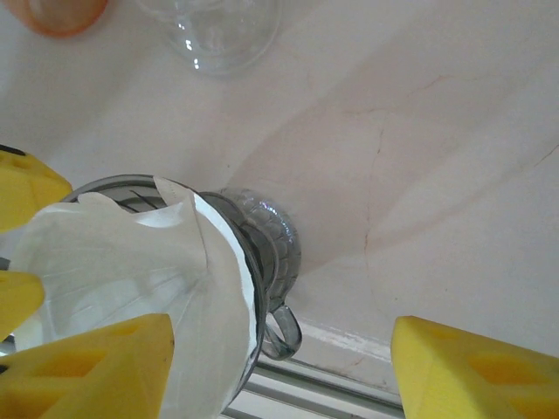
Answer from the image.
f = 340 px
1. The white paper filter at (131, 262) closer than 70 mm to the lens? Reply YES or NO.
NO
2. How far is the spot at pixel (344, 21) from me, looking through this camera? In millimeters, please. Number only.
288
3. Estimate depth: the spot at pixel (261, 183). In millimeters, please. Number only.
302
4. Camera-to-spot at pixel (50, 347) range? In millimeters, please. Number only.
70
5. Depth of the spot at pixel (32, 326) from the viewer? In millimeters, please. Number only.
141
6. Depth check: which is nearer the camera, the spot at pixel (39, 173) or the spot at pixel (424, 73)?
spot at pixel (39, 173)
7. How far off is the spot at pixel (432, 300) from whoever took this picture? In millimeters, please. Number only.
286
